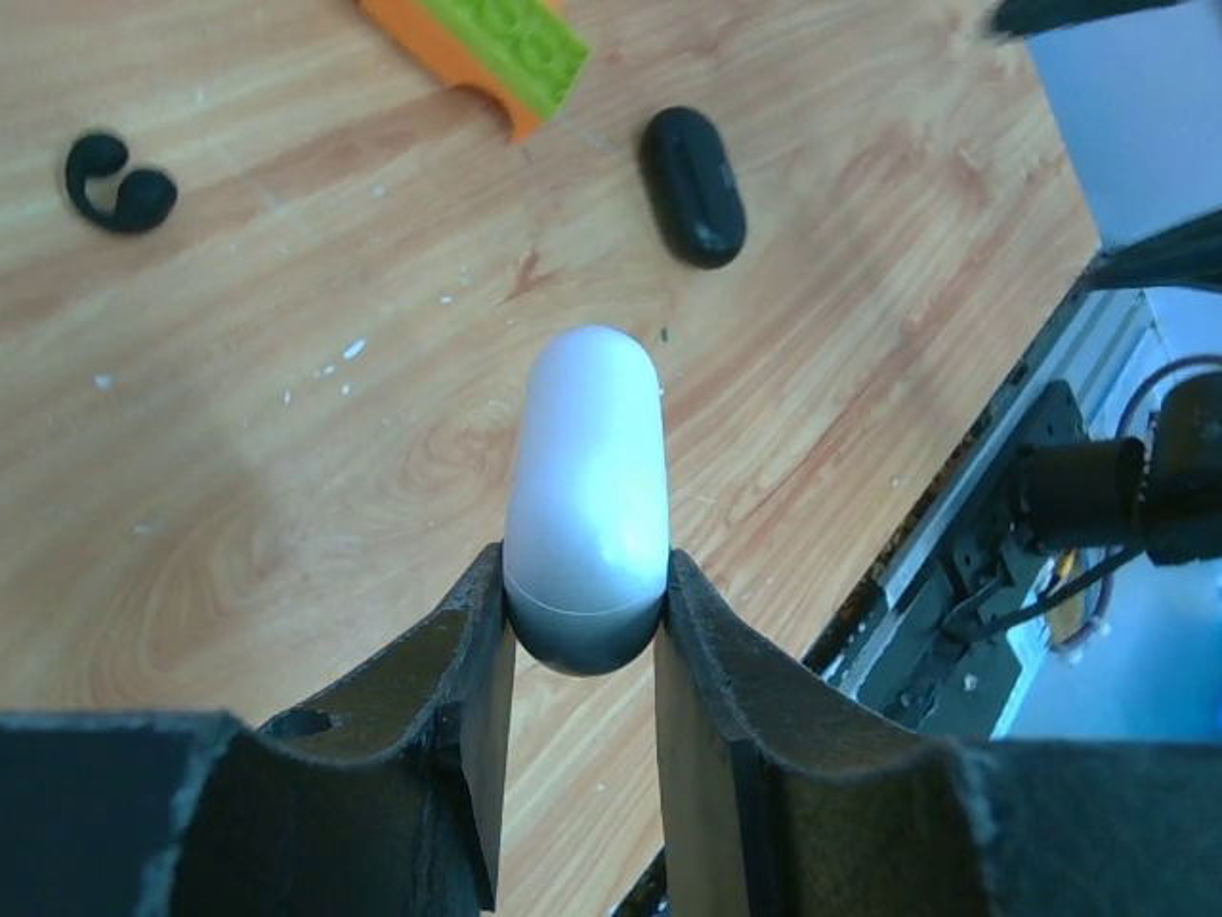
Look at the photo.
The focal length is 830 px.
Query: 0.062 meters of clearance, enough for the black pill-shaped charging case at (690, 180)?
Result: yes
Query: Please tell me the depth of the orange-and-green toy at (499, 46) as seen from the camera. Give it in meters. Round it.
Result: 0.27
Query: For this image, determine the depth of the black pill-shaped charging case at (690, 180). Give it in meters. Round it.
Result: 0.33
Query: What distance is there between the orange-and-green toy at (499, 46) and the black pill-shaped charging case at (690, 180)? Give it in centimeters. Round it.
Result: 10
